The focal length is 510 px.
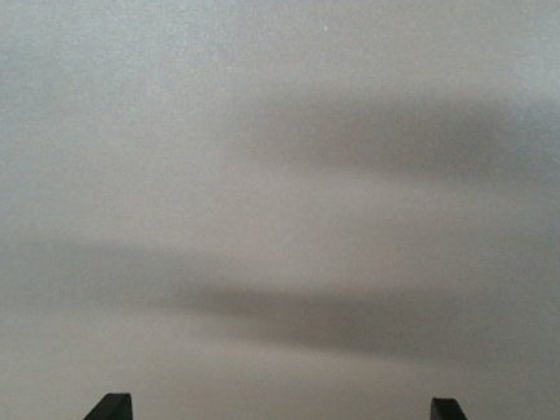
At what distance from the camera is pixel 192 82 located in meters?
0.22

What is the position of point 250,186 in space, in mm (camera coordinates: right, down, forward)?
(-13, -10, 226)

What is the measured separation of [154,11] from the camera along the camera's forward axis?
0.21 metres

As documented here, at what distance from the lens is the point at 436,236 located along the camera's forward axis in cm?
22.5

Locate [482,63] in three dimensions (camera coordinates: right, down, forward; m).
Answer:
(0.085, -0.061, 0.208)

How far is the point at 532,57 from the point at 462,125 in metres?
0.04

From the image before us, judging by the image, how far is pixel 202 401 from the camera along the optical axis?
254 mm

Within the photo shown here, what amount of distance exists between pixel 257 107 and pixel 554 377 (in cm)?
19.5

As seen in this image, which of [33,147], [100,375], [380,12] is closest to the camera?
[380,12]

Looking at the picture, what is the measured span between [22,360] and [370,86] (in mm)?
213

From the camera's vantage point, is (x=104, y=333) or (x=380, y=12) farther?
(x=104, y=333)

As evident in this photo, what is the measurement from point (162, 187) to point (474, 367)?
6.79 inches

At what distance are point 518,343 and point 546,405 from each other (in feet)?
0.13

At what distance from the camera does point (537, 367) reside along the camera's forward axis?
238mm

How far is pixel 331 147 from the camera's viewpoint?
0.22m

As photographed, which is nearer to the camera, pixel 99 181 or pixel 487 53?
pixel 487 53

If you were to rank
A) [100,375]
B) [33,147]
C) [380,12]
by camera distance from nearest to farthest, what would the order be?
[380,12] → [33,147] → [100,375]

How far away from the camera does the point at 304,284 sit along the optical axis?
0.773 ft

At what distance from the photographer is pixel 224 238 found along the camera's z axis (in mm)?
233

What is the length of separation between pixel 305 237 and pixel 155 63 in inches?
3.86

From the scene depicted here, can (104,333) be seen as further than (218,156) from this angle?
Yes

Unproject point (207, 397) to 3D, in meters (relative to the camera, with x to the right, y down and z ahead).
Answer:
(-0.036, 0.095, 0.254)

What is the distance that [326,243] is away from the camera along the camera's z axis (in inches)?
9.06
